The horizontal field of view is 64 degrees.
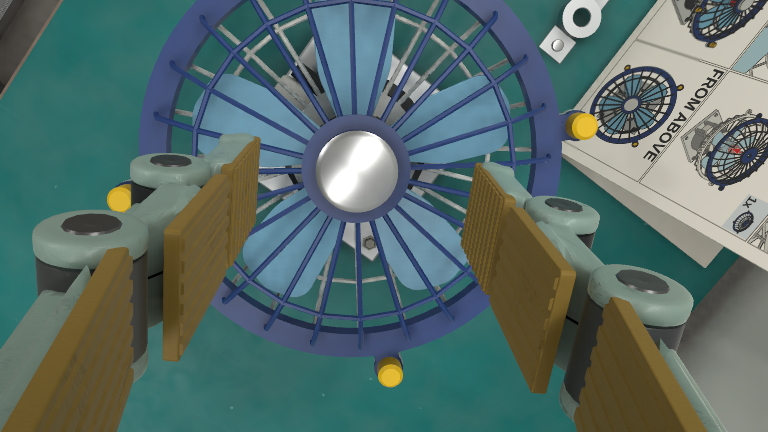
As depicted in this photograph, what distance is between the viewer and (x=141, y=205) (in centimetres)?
14.3

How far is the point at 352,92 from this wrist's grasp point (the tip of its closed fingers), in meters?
0.15

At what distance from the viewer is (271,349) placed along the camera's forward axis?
0.55 m

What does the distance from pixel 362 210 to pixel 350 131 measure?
43 mm

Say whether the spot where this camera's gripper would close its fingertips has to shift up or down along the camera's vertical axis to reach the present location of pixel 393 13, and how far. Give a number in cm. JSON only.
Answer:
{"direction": "up", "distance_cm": 10.8}

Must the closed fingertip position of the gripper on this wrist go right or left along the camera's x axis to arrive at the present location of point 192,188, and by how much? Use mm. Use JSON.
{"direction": "left", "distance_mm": 41}

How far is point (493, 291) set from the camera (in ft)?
0.60

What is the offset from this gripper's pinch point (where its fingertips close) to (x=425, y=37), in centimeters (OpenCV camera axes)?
(2.9, -9.6, 13.2)

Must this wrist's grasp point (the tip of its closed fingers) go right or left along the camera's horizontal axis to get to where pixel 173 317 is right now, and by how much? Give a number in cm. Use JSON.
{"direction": "left", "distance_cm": 4.0}

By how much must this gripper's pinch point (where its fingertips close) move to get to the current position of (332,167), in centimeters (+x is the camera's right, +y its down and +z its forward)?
(-2.1, -2.5, 12.5)

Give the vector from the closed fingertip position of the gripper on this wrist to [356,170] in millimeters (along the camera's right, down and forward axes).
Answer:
(-8, -24, 126)

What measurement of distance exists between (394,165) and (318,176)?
4.1 cm

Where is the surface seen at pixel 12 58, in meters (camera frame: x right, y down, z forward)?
(-0.736, -0.312, 1.218)

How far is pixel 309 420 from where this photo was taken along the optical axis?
57.0cm

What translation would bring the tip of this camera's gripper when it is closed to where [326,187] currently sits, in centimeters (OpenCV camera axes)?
(-2.4, -1.5, 12.7)

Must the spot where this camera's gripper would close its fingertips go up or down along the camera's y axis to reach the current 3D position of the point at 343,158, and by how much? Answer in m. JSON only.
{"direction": "up", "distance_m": 0.030}

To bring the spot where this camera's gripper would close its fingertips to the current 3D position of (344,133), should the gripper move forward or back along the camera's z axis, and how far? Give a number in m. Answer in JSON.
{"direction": "forward", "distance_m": 0.123}

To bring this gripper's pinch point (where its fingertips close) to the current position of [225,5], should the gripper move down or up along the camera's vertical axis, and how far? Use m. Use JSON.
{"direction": "up", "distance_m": 0.120}

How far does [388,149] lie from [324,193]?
41mm

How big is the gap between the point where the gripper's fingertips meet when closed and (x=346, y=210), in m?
0.13
